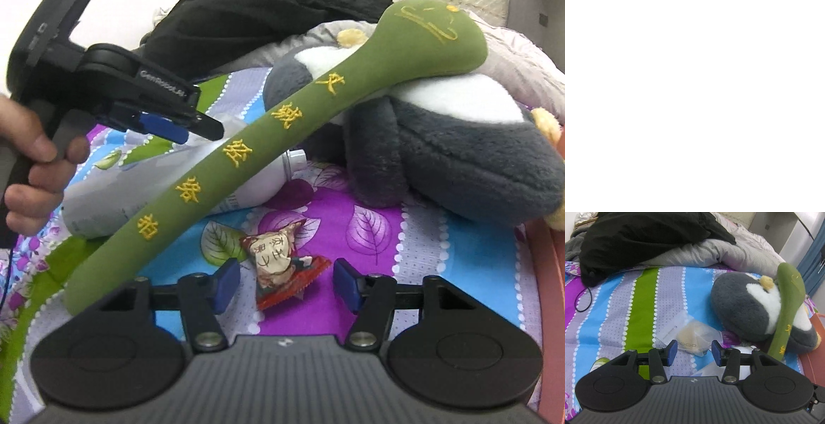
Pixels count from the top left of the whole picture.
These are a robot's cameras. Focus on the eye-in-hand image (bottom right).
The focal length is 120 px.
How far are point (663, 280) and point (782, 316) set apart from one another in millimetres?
247

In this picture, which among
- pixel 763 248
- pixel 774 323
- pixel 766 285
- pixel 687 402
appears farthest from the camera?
pixel 763 248

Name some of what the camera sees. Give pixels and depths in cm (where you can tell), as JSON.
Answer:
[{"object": "grey duvet", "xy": [727, 254], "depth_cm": 31.8}, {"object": "clear plastic bag", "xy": [693, 336]}, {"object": "black garment", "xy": [638, 241], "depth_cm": 20.1}]

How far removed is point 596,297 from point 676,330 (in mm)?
190

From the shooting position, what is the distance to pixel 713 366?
147 mm

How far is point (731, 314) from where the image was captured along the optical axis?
0.192 meters

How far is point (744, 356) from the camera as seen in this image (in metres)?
0.091

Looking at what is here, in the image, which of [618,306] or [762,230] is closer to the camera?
[618,306]

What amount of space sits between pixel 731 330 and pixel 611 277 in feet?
0.969

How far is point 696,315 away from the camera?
0.782ft

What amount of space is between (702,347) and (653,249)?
0.234m

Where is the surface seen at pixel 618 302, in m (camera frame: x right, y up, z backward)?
(-0.148, 0.024, -0.201)

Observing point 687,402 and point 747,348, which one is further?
point 747,348

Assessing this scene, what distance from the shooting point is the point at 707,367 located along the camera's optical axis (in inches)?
5.80

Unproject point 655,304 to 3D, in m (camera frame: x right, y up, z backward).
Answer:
(-0.075, 0.019, -0.228)

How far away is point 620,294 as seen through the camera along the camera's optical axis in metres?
0.210

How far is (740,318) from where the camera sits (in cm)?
18.4

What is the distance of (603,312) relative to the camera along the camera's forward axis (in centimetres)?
18.0
